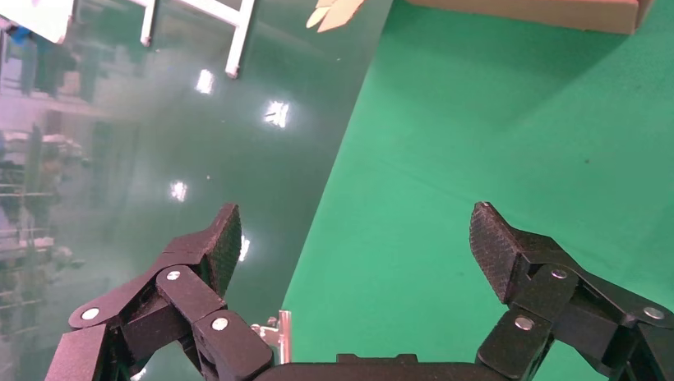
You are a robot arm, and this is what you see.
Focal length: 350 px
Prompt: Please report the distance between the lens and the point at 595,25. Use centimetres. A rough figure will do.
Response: 21 cm

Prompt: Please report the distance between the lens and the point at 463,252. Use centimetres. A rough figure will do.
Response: 26 cm

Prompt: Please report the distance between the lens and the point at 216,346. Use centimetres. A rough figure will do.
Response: 8 cm

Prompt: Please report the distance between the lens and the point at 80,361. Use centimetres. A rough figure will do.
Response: 7 cm

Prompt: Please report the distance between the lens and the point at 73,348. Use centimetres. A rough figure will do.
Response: 8 cm

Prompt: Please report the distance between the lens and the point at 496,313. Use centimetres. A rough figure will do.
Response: 25 cm

